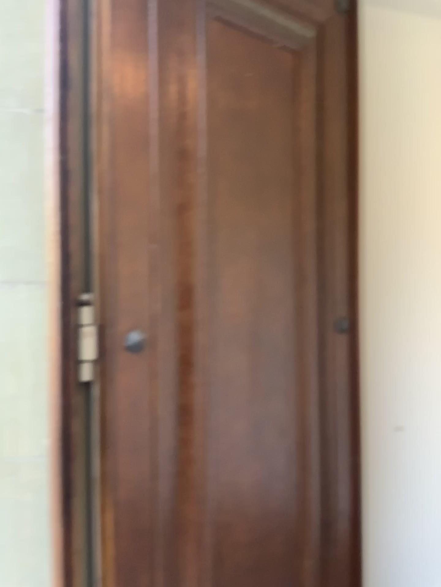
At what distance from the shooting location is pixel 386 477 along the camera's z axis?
7.66ft

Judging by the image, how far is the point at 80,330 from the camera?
135 cm

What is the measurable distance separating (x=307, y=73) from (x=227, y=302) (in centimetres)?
96

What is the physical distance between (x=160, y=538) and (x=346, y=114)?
1693 mm

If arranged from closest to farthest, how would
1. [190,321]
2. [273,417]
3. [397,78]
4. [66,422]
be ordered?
[66,422] < [190,321] < [273,417] < [397,78]

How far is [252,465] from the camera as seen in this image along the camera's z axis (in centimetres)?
169

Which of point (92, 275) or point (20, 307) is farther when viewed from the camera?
point (20, 307)

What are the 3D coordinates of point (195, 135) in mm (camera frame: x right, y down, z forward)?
(-74, -460, 1508)

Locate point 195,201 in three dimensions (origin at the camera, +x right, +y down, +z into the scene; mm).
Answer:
(-73, -258, 1504)

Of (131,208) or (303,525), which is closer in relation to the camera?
(131,208)

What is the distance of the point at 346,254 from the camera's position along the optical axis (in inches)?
79.9

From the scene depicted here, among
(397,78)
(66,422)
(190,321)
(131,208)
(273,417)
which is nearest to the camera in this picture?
(66,422)

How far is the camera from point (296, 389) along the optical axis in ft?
5.95

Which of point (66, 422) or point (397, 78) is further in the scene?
point (397, 78)

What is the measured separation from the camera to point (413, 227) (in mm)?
2387

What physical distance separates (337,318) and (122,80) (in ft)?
3.91

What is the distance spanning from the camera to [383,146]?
7.66ft

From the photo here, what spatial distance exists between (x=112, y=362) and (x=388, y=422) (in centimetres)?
153

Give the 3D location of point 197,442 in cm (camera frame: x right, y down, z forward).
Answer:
(-7, 47, 151)

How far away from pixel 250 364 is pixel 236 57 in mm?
1026

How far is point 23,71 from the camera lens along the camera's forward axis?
56.9 inches

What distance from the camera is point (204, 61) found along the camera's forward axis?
1548 mm

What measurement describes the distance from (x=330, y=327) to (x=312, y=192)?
536mm
